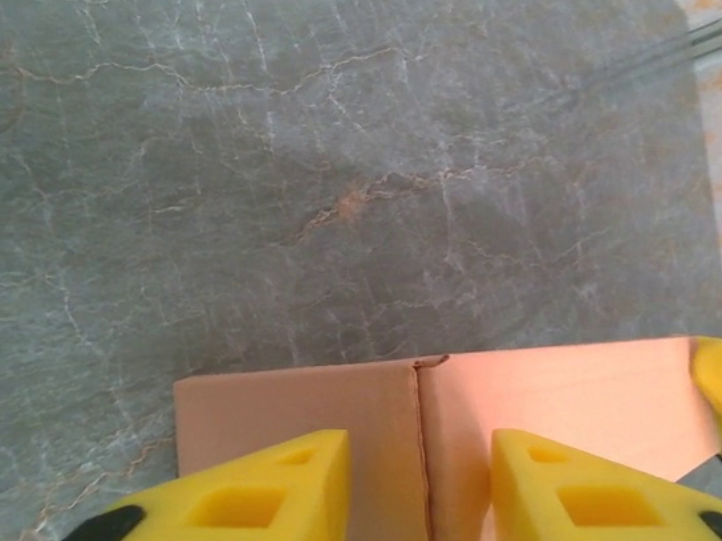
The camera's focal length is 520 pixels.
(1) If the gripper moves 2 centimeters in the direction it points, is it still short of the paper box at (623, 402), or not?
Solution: Yes
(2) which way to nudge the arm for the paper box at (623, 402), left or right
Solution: right
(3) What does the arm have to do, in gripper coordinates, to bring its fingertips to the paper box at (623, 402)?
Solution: Right by 5.5 centimeters / down by 2.4 centimeters / forward by 4.2 centimeters
